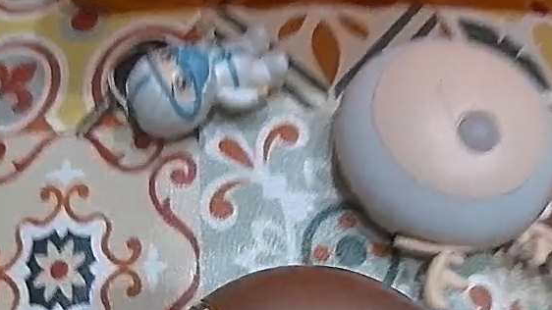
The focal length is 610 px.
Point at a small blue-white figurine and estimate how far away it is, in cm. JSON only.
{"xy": [174, 84], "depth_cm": 17.4}
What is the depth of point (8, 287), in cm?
17.2
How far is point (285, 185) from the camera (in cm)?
19.2
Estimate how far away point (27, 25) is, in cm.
20.9
